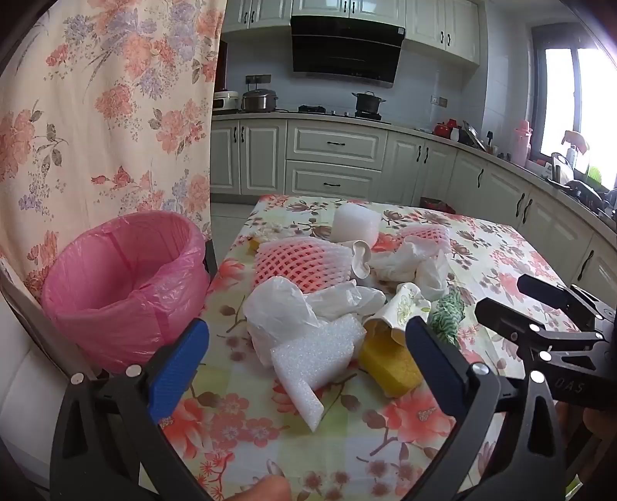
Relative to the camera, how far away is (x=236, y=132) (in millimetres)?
1627

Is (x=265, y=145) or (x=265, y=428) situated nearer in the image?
(x=265, y=428)

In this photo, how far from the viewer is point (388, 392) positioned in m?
0.183

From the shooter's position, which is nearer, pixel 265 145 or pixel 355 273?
pixel 355 273

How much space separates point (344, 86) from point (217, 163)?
4.342ft

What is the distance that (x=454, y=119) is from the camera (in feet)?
5.654

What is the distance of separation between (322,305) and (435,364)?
15.2cm

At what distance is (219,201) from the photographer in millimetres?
1986

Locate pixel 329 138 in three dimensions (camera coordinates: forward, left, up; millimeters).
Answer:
(1585, -163, 839)

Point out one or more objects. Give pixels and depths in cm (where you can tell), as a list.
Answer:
- blown-out window (579,115)
- white foam sheet (320,357): 17.9 cm
- pink-lined bin (123,284): 33.8 cm

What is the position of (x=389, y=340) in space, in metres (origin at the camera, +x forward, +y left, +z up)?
(0.213, -0.081, -0.085)

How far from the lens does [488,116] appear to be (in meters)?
1.248

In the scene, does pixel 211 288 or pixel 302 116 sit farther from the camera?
pixel 302 116

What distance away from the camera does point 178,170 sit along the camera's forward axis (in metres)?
0.534

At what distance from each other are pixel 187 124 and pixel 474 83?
2.261 m

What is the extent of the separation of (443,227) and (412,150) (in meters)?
1.525

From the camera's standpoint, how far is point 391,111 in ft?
5.931

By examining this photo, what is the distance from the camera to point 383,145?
5.084 feet
